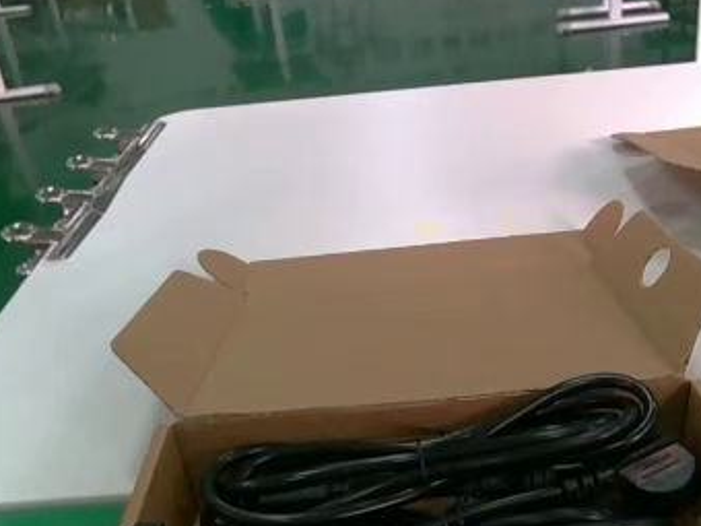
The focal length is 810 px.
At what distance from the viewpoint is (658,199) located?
0.570 metres

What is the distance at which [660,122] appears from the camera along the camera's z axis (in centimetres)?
68.6

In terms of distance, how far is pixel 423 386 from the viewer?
38.0 centimetres

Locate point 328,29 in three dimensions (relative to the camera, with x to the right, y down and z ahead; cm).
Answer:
(-10.4, -115.2, 398.1)

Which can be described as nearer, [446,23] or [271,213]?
[271,213]

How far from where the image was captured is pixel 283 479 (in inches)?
13.36

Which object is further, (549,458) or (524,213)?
(524,213)

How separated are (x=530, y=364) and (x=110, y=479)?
21.0 centimetres

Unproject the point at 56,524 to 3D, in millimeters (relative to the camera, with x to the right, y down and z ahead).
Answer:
(-133, 119, 381)

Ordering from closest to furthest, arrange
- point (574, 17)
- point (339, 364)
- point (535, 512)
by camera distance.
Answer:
1. point (535, 512)
2. point (339, 364)
3. point (574, 17)

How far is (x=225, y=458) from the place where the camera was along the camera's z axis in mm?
358

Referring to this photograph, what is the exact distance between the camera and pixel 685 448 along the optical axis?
0.349 metres

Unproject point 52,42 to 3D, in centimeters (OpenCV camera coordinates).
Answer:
(-161.8, -120.4, 447.5)

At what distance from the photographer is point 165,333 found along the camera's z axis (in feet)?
1.395

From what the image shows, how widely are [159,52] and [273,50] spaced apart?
1.999 feet

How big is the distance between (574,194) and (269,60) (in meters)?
3.226

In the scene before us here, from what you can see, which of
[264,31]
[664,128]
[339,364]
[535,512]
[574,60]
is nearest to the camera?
[535,512]

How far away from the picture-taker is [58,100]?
11.706 ft

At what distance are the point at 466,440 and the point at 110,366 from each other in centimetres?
23.7

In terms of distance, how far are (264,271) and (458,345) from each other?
0.170m

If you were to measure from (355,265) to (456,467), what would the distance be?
0.699 ft

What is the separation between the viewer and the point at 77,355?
0.499 m

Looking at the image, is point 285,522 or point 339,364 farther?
point 339,364
